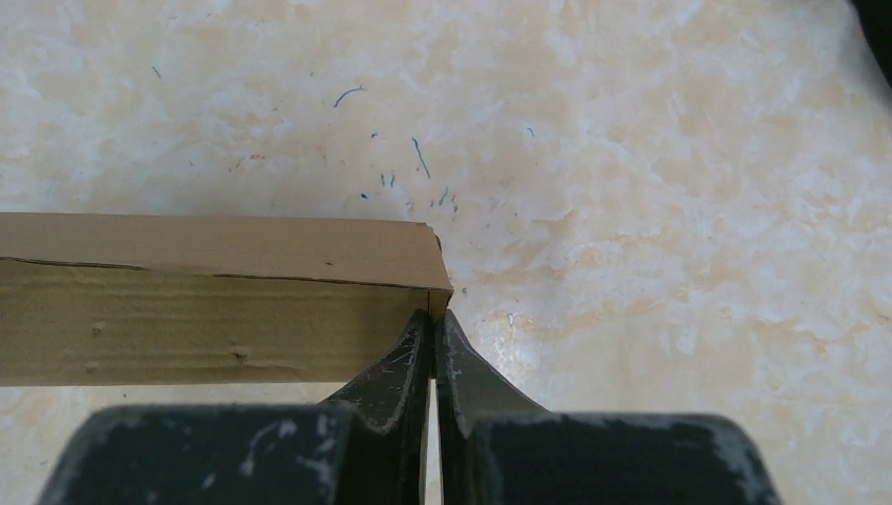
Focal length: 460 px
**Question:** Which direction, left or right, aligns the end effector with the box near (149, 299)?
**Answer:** left

